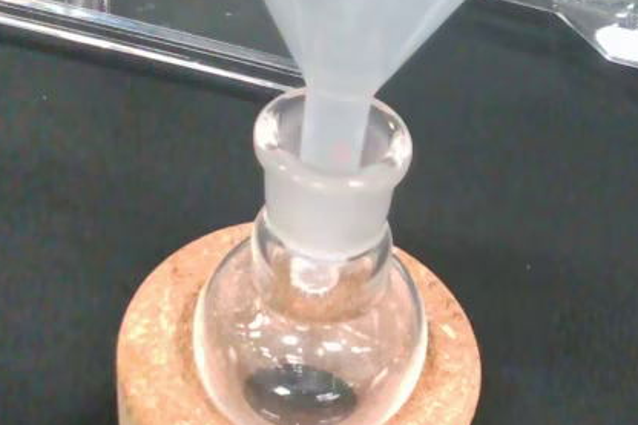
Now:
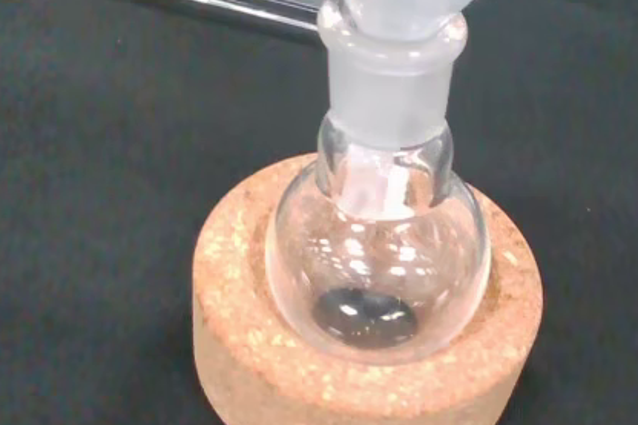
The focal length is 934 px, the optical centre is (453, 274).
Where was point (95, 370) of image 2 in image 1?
out of view
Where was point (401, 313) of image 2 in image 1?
[336, 395]
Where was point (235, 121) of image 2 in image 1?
[166, 181]
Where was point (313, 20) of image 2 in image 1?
[248, 72]
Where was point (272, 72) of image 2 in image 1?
[205, 128]
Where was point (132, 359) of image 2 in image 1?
out of view
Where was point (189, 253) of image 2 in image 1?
[113, 332]
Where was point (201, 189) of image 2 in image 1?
[130, 255]
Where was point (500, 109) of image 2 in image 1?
[440, 163]
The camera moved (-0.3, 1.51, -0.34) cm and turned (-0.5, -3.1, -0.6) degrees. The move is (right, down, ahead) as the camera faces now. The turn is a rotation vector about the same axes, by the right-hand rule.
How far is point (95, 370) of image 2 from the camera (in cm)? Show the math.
In image 1: out of view, so can't triangulate
Depth by eye ≈ 21.3 cm
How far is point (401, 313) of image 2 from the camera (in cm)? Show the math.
In image 1: (336, 395)
Lens distortion: small
Corrected for the turn = (336, 395) rotated by (0.5, 3.1, 0.6) degrees = (386, 385)
Disparity in y = 385 − 313 = 72 px
Pixels from centre = 385 − 274 = 111 px
Depth = (focal length × move down − pixels from centre × move ahead) ÷ disparity = (934 × 1.51 − 111 × (-0.34)) ÷ 72 = (1410.34 − (-37.74)) ÷ 72 = 1448.08 ÷ 72 = 20.1 cm
